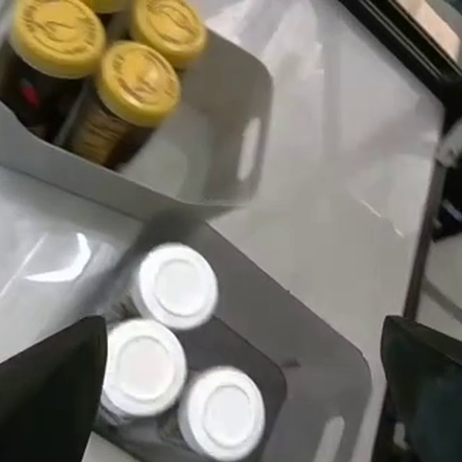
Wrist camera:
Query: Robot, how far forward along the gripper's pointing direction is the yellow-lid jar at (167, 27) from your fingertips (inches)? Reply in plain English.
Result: Along where the gripper points, the separation between its tips and the yellow-lid jar at (167, 27) is 8.6 in.
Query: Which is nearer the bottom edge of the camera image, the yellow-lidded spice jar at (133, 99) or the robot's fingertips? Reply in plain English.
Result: The robot's fingertips are closer to the bottom edge than the yellow-lidded spice jar at (133, 99).
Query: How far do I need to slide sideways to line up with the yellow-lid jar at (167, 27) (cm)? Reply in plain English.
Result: In the left-right direction, the yellow-lid jar at (167, 27) is displaced from the claw by 3.6 cm left.
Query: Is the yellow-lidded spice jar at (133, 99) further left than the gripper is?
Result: Yep.
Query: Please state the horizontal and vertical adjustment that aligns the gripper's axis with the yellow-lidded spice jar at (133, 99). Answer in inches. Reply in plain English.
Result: To center the yellow-lidded spice jar at (133, 99) on the tool axis, the gripper moves 2.1 in left and 2.0 in up.
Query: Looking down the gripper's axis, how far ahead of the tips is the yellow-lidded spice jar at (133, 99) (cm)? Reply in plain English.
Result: In the pointing direction, the distance still to close between the jaws and the yellow-lidded spice jar at (133, 99) is 17.5 cm.
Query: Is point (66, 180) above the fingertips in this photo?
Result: Yep.
